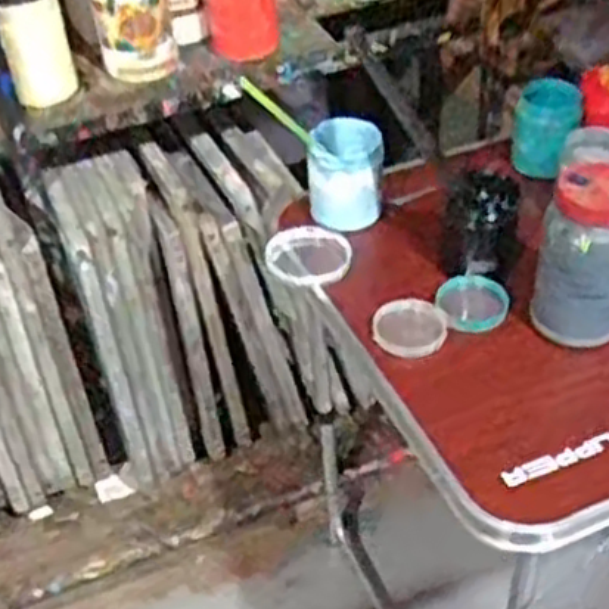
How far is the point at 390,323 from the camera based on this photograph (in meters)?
1.109

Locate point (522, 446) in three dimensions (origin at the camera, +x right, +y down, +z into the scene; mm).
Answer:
(213, 138, 994)

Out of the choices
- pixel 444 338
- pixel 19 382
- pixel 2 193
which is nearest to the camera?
pixel 444 338

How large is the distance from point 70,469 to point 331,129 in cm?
77.9

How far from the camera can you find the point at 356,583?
66.56 inches

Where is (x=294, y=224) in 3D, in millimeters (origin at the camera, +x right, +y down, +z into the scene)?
(-12, -99, 1321)

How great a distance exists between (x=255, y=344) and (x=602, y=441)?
29.01 inches

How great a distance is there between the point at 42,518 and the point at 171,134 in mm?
651

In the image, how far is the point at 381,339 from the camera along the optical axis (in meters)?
1.099

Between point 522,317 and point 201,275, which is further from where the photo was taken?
point 201,275

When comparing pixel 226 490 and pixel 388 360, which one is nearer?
pixel 388 360

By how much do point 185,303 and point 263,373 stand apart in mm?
199

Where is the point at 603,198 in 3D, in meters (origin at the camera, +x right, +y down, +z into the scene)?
(0.292, -0.103, 1.012)

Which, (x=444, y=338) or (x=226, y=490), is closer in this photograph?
(x=444, y=338)

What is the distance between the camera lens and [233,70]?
142.9cm

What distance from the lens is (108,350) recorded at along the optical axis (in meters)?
1.526

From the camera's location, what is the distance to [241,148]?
62.13 inches

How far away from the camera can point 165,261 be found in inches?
58.16

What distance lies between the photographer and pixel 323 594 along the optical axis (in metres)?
1.661

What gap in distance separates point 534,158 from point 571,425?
0.437m

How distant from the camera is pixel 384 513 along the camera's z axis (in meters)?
1.701

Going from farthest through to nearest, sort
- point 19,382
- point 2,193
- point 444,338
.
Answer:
point 19,382, point 2,193, point 444,338

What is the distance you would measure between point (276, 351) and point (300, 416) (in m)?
0.131
